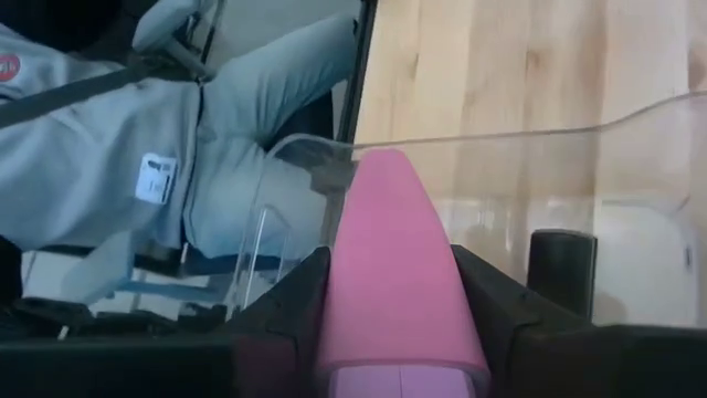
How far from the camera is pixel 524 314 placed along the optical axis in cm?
6.5

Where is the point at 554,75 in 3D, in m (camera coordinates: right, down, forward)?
(0.151, -0.093, 0.263)

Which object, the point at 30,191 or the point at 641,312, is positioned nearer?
the point at 641,312

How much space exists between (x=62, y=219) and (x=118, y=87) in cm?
30.0

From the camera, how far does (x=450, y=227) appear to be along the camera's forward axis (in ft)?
0.904

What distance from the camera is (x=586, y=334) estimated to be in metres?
0.048

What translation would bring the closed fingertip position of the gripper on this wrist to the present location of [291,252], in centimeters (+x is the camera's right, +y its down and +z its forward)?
(-5.8, 2.3, 18.1)

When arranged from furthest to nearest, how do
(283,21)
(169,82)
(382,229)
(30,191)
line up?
(283,21) → (169,82) → (30,191) → (382,229)

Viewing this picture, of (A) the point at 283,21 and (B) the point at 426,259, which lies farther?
(A) the point at 283,21

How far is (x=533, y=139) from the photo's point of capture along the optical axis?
0.260m

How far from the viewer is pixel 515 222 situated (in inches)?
9.89

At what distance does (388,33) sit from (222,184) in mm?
506

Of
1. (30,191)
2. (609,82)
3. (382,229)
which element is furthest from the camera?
(30,191)

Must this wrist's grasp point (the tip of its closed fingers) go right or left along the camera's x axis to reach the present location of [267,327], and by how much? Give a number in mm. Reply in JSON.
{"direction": "left", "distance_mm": 24}

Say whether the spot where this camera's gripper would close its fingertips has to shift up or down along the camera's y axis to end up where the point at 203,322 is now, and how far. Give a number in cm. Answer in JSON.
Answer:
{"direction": "down", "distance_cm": 11.7}

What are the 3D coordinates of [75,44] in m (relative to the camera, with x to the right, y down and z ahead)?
(-0.656, -0.373, 0.849)

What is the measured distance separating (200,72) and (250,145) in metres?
0.310

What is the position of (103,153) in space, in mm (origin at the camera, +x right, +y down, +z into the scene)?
(-477, -93, 687)

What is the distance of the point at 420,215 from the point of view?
0.352ft

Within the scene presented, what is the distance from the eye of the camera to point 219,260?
0.778m

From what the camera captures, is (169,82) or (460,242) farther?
(169,82)

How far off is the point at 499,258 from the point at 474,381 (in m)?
0.197

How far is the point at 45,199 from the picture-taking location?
664 millimetres

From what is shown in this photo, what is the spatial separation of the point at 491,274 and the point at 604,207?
190 millimetres

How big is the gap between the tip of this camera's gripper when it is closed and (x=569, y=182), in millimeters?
192

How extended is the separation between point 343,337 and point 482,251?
0.208 m

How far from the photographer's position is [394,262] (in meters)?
0.090
